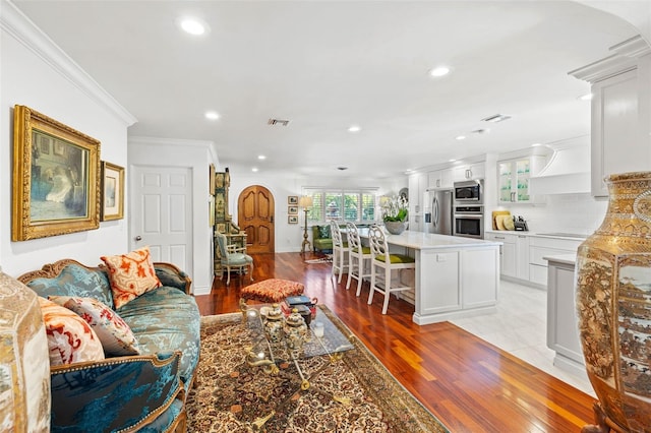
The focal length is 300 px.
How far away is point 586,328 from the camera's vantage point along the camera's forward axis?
4.26ft

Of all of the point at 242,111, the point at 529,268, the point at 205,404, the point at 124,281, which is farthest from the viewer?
the point at 529,268

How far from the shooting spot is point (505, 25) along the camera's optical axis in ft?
5.52

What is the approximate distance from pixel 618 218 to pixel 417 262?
86.4 inches

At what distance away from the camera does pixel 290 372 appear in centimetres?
236

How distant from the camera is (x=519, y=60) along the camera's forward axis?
6.81ft

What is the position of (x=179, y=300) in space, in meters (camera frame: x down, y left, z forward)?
(0.70, 1.23, 2.55)

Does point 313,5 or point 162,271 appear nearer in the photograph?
point 313,5

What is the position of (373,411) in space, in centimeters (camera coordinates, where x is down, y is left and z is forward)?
(122, -30, 190)

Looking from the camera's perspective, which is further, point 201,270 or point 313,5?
point 201,270

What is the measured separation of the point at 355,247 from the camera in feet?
15.7

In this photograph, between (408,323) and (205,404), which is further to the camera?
(408,323)

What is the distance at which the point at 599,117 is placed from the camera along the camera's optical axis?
210 cm

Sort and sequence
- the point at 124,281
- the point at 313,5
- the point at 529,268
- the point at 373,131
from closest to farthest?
the point at 313,5 < the point at 124,281 < the point at 373,131 < the point at 529,268

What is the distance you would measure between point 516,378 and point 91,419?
2600mm

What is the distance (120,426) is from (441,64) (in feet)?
8.71

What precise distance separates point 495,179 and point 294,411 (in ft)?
18.0

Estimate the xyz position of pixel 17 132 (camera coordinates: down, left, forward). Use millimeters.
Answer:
(-473, 1735, 1711)

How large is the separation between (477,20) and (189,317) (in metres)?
2.63

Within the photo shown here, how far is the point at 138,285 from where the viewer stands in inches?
101

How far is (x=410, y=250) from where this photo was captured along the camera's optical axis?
4.14 m

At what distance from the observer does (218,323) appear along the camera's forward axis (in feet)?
11.0

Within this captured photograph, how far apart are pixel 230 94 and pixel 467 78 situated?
1.98 meters
